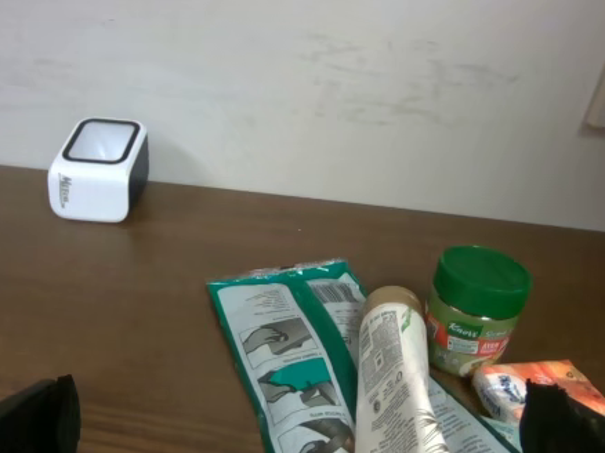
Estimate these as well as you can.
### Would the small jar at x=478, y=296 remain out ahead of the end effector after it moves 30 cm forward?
Nope

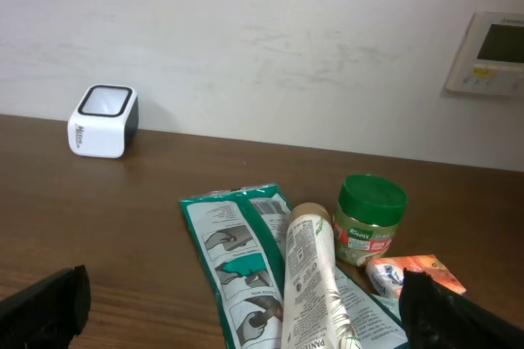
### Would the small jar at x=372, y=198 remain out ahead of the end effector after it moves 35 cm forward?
Nope

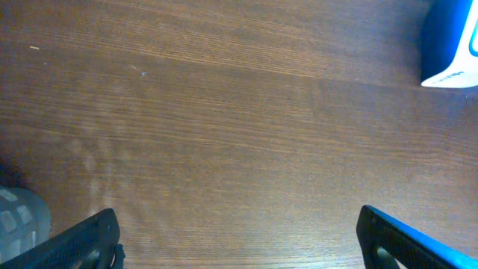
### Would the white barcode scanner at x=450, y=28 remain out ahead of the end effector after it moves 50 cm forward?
Nope

